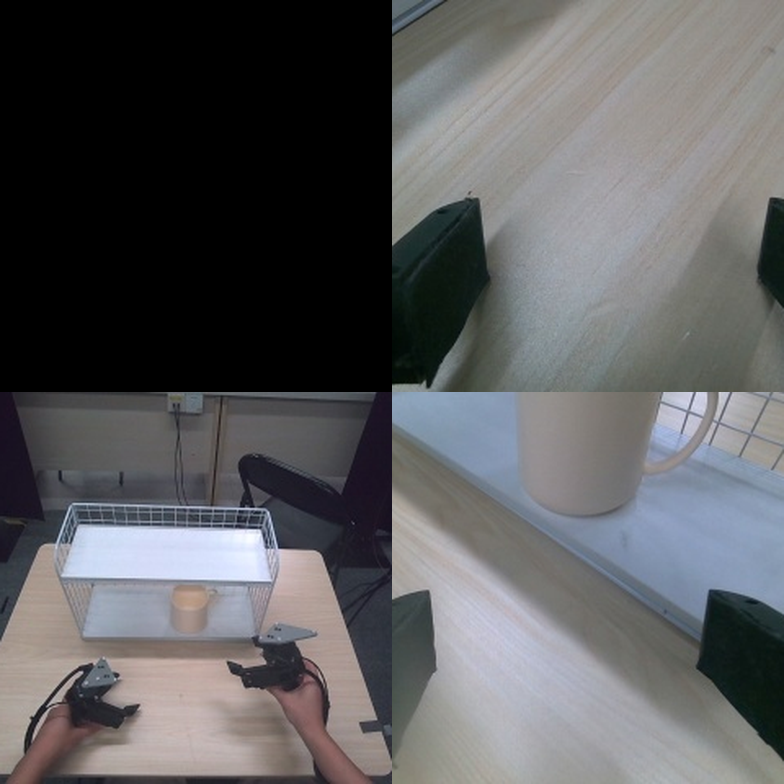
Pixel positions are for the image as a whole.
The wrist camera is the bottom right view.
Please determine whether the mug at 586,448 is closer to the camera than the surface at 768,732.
No

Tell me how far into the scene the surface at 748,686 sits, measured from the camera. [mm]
Estimated at 88 mm.

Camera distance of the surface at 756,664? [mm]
Roughly 85 mm from the viewpoint.

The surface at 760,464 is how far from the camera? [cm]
About 30.2 cm from the camera.

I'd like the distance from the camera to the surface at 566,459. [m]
0.199 m.

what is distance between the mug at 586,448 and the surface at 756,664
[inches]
Straight line: 5.7 in.

